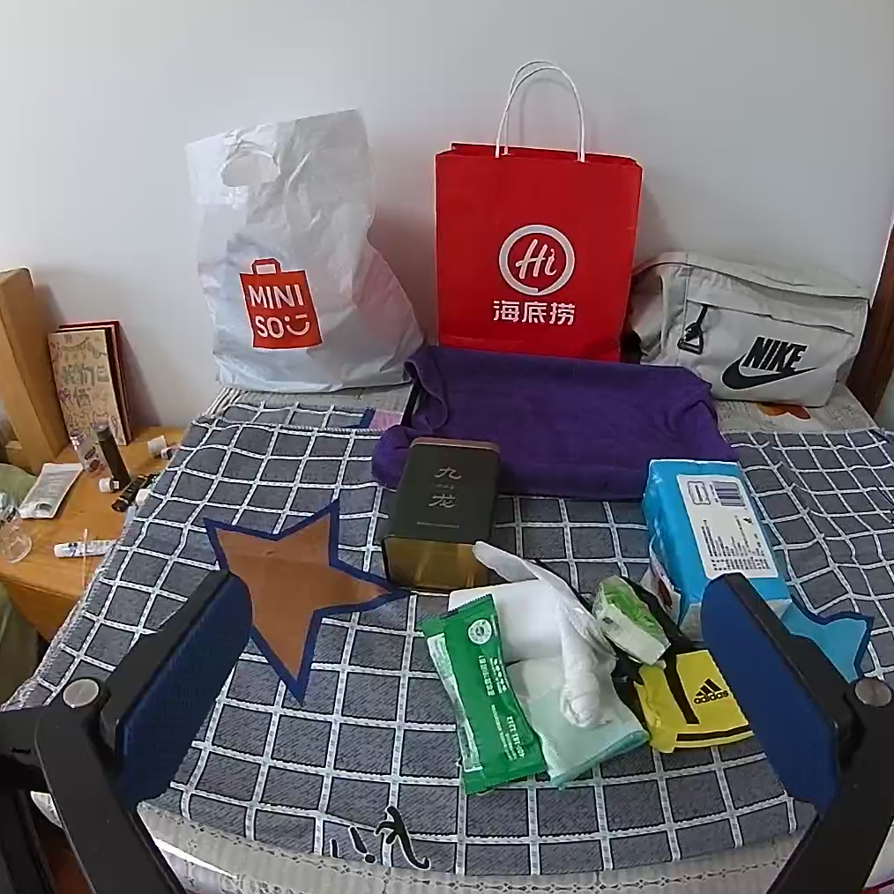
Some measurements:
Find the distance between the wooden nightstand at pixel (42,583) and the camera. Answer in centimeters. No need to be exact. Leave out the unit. 55
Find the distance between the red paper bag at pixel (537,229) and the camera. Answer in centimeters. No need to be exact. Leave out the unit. 57
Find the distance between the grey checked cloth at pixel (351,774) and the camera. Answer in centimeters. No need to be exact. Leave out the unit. 28
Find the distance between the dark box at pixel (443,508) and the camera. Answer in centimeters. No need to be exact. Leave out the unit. 40
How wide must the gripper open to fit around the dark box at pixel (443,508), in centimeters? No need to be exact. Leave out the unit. 8
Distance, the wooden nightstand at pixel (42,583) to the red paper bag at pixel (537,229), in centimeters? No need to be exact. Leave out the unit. 81
